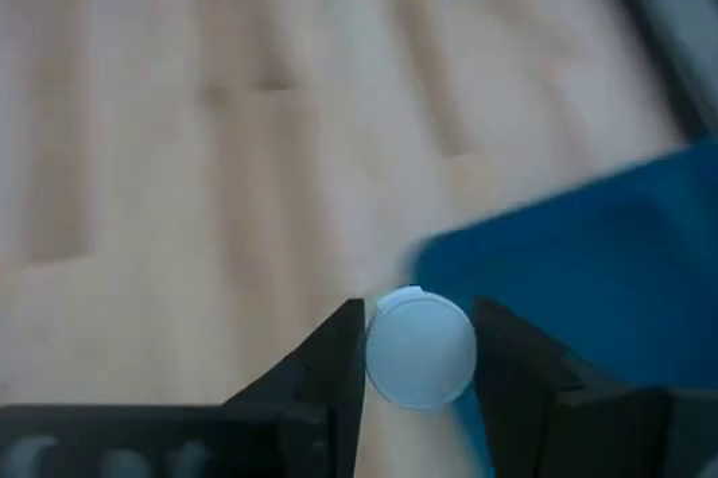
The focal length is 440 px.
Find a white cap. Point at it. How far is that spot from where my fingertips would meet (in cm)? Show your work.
Where the fingertips would meet: at (404, 311), depth ≈ 10.9 cm
White cap: at (419, 331), depth ≈ 9.3 cm
Ahead = object depth - fingertip depth = 9.3 - 10.9 = -1.6 cm
Right of the fingertips ≈ 0.2 cm
Down from the fingertips ≈ 0.2 cm
Total distance = √(ahead² + right² + down²) = √((-1.6)² + 0.2² + 0.2²) = 1.6 cm
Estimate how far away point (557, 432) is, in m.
0.060
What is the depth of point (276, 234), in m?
0.320
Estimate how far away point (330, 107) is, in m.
0.360
